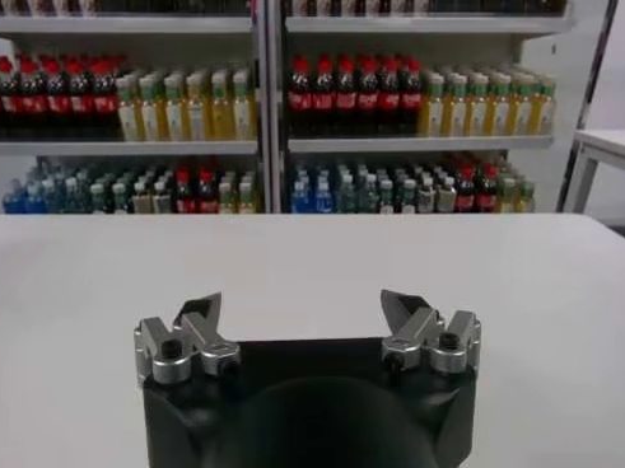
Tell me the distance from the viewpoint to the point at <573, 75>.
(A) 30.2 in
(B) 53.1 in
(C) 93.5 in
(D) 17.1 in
B
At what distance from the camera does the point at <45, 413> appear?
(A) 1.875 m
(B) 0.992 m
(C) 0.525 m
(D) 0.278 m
D
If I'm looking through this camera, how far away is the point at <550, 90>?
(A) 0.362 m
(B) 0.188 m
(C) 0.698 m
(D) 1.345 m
D
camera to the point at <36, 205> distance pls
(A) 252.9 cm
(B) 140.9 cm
B
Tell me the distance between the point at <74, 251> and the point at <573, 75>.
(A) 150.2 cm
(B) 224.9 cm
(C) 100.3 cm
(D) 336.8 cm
A
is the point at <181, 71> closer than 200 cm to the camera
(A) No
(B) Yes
B
